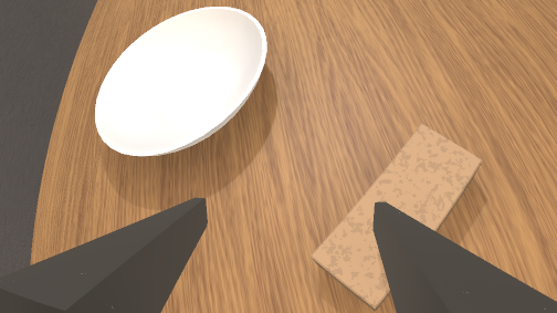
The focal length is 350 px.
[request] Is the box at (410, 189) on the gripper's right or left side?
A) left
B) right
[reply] B
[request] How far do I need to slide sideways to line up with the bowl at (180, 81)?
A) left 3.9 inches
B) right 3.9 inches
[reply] A
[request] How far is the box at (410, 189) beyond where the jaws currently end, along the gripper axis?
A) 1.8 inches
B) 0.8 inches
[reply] B
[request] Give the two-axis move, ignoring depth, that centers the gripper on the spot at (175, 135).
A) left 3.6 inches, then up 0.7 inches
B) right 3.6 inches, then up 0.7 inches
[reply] A
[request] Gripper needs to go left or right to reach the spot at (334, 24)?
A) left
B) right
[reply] B
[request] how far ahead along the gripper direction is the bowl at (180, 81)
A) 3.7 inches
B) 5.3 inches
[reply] B
